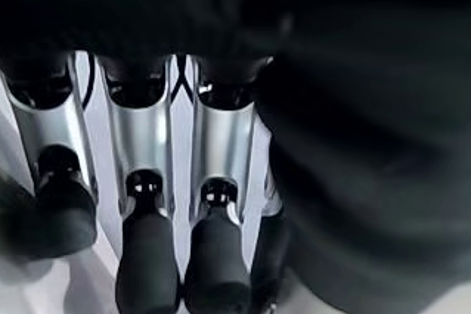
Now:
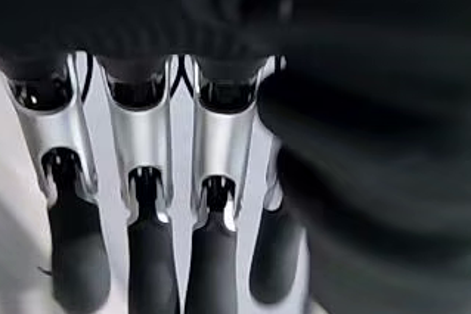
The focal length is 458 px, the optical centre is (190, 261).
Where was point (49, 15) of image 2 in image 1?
on the gripper
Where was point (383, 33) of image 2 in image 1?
on the gripper
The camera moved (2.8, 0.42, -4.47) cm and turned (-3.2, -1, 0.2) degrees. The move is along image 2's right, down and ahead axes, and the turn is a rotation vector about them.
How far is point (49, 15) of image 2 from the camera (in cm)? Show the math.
Same point in image 1: it moves with the camera, so can't triangulate
Estimated depth ≈ 7.4 cm
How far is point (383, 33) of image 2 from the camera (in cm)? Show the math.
Same point in image 1: it moves with the camera, so can't triangulate
Estimated depth ≈ 5.1 cm
